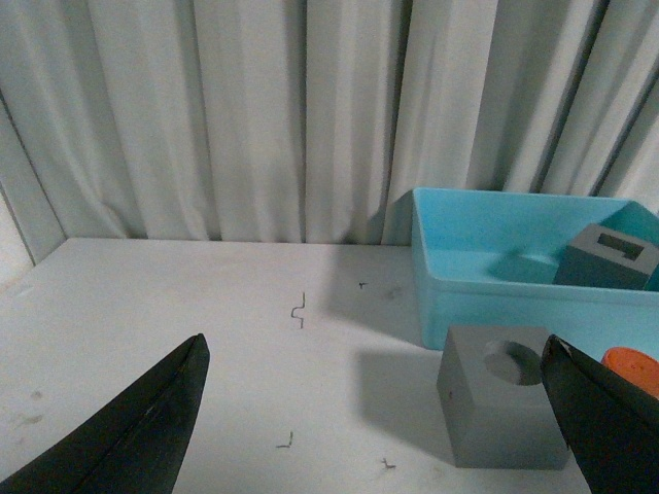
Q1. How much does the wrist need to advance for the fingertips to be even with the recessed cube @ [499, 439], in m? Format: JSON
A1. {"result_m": 0.128}

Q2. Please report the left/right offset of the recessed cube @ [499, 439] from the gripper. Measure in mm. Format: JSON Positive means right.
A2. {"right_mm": 126}

